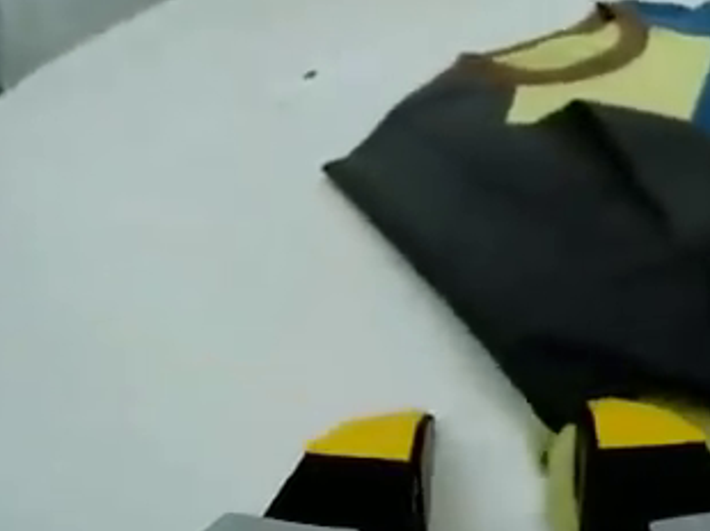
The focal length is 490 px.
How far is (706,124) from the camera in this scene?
17.4 cm

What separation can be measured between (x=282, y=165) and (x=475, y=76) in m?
0.115

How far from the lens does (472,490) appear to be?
11.6 centimetres

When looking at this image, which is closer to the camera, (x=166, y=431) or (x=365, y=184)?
(x=166, y=431)

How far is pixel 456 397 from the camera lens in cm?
13.5

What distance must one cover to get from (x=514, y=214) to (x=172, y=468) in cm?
15.1

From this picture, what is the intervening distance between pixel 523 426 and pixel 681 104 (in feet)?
0.595

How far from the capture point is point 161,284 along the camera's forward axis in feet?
0.675

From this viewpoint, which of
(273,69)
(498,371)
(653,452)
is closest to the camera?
(653,452)

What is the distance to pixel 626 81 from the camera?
21.3cm

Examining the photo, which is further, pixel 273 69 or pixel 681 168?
pixel 273 69

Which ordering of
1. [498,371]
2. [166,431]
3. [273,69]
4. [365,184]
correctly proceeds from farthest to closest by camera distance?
[273,69], [365,184], [166,431], [498,371]

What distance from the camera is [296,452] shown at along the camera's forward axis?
0.452 ft

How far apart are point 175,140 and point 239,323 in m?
0.173

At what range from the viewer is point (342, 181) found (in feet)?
0.693

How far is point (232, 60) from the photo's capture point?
1.242 ft

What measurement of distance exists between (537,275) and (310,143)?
0.486 ft

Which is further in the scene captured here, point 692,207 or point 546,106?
point 546,106

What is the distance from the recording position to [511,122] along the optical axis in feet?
0.695

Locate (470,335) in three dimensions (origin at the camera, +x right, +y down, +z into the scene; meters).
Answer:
(0.034, 0.022, 0.146)

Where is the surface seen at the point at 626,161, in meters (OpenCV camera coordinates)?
(0.104, -0.039, 0.163)

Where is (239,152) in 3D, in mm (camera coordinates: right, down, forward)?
(-67, -60, 265)

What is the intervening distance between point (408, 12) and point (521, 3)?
0.093 meters
